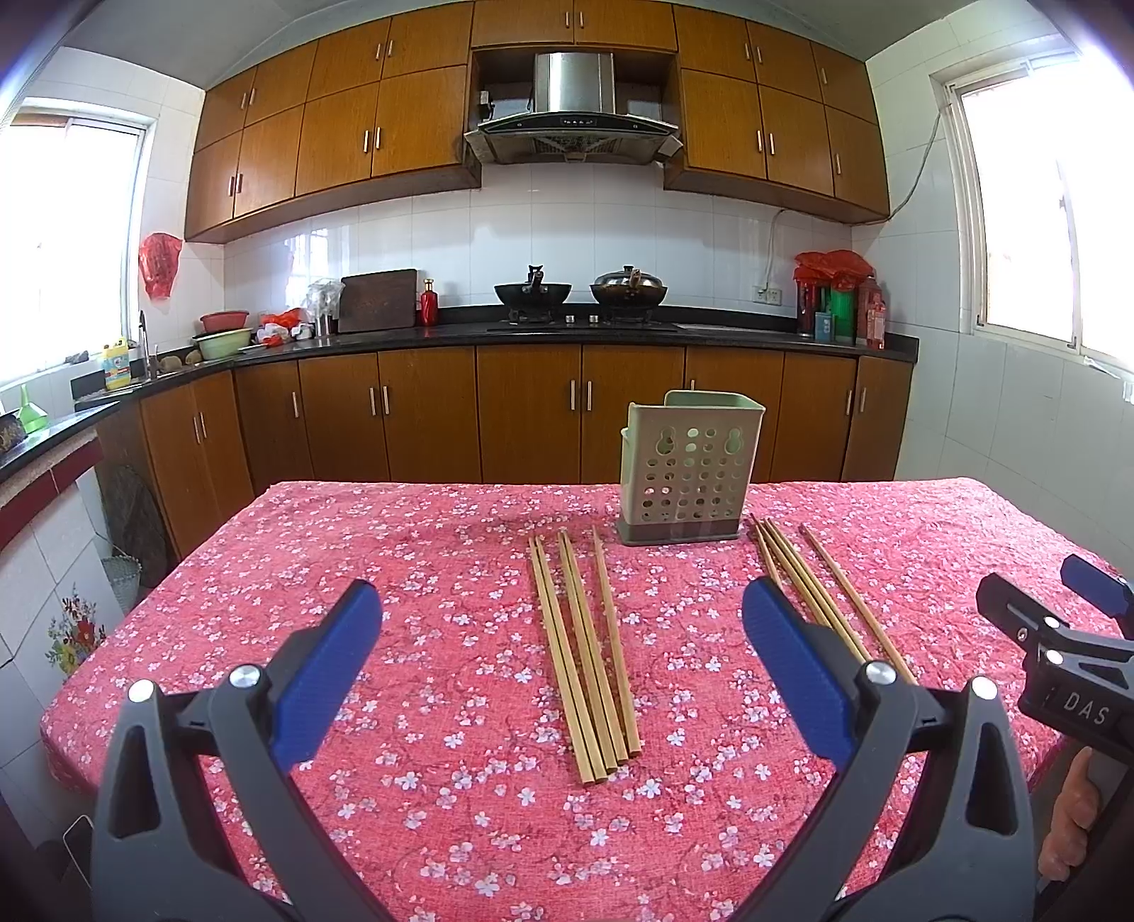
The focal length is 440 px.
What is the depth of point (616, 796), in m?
0.175
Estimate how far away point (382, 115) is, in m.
1.302
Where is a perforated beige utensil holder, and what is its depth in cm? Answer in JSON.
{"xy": [687, 450], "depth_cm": 38.9}
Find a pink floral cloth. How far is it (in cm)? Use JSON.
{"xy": [443, 779], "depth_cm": 18.1}
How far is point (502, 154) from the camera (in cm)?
159.8
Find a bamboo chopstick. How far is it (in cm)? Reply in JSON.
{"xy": [600, 558], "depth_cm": 39.0}
